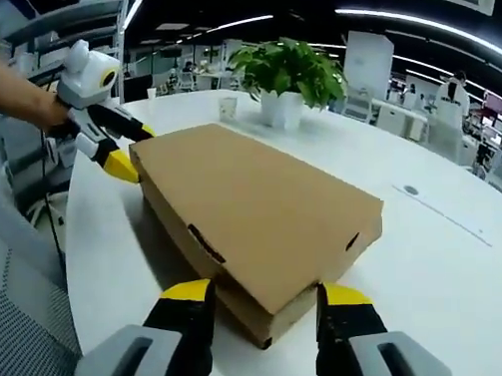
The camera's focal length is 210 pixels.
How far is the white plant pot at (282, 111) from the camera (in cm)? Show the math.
Real size ~ 13.2 cm
Edge pixels: (262, 110), (302, 111)
Size in pixels = sqrt((302 - 262)**2 + (111 - 110)**2) = 40 px
Distance from the camera = focal length * real size / size in pixels = 210 * 13.2 / 40 = 69.3 cm
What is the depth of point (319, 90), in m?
0.596
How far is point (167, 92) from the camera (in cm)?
467.9
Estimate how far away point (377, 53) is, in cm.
410.8
